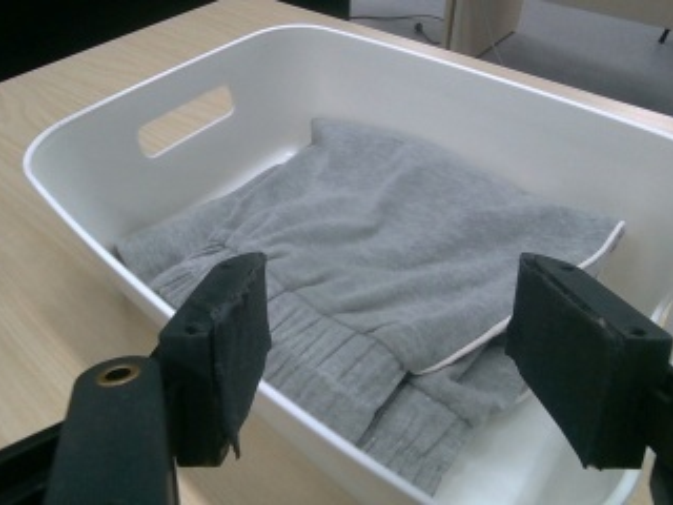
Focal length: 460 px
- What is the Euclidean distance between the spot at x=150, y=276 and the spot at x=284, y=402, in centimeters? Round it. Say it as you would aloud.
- Sixteen centimetres.
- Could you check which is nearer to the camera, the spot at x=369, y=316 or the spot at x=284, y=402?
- The spot at x=284, y=402.
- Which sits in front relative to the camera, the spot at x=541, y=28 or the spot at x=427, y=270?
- The spot at x=427, y=270.
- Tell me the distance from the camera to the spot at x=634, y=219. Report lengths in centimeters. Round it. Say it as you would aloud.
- Twenty-three centimetres.
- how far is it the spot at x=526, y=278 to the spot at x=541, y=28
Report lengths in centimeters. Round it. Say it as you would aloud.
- Two hundred fifty-three centimetres.
